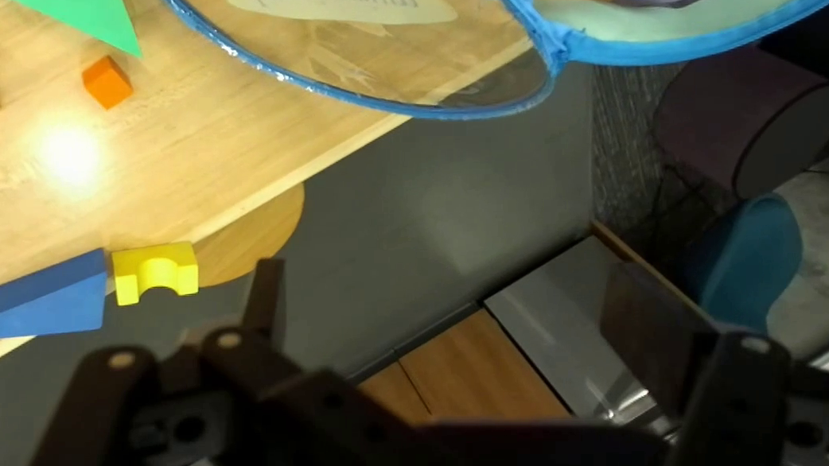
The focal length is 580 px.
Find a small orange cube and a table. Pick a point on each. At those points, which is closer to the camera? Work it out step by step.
Small orange cube: at (107, 82), depth: about 43.6 cm
Table: at (4, 203), depth: about 48.3 cm
Compare the depths: 43.6 < 48.3
Answer: small orange cube
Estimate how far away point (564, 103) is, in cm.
229.0
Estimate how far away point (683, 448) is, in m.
0.08
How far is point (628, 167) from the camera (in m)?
2.76
